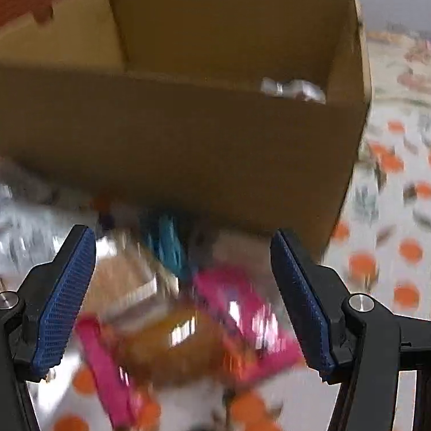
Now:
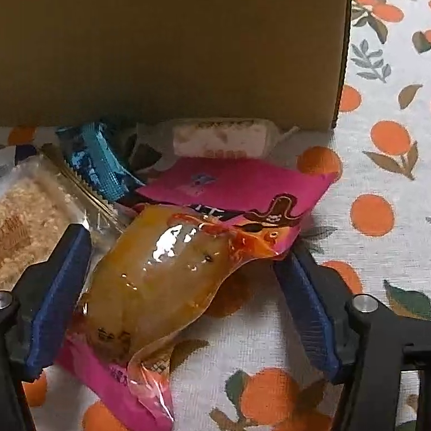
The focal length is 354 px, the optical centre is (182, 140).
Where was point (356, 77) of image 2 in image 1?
[350, 218]
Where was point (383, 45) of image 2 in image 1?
[379, 192]
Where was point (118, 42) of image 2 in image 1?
[199, 173]
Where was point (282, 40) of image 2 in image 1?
[302, 198]
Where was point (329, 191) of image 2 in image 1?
hidden
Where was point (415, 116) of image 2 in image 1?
[385, 252]
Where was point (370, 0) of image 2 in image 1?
[381, 150]
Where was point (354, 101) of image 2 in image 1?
[343, 236]
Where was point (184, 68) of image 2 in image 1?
[237, 199]
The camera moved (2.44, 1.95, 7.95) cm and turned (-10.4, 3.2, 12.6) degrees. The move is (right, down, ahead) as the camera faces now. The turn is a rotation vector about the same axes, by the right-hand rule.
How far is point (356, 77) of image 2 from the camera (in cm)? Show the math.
Match in image 1: (350, 218)
Lens distortion: too large to triangulate
Depth ≈ 17.5 cm
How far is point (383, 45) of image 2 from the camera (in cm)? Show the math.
Match in image 1: (379, 192)
Lens distortion: too large to triangulate
Depth ≈ 18.8 cm
